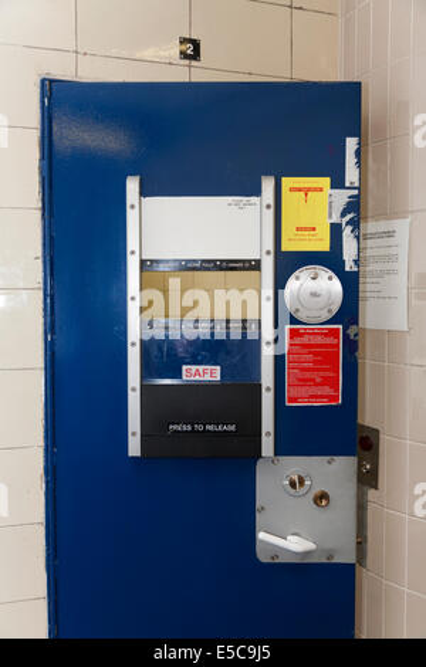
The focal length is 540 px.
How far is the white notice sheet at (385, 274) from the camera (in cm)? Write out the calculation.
Edge pixels: (385, 219), (383, 330)
True size ≈ 32.4 cm
Size in the image = sqrt((385 - 383)^2 + (330 - 219)^2) = 111 px
Depth = focal length * true size / size in the image = 540 * 32.4 / 111 = 157.6 cm
